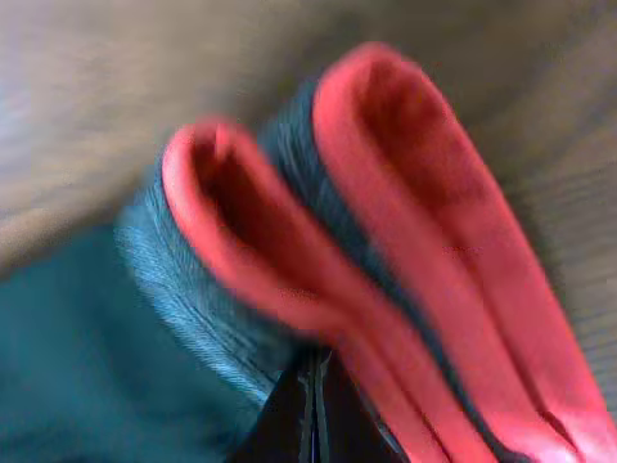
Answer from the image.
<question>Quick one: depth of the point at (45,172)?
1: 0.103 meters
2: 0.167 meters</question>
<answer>2</answer>
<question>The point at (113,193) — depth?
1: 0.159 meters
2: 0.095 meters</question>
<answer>1</answer>
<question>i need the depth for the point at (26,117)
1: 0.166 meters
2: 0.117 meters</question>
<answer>1</answer>
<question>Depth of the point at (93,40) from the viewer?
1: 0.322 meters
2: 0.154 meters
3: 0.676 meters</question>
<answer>2</answer>
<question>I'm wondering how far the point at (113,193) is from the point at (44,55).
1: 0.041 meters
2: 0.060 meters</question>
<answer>2</answer>
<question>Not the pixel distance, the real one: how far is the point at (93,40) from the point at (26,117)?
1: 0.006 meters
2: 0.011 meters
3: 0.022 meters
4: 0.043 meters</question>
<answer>4</answer>
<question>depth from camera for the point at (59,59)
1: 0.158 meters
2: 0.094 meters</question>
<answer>1</answer>
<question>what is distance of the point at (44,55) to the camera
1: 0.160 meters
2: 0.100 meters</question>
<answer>1</answer>
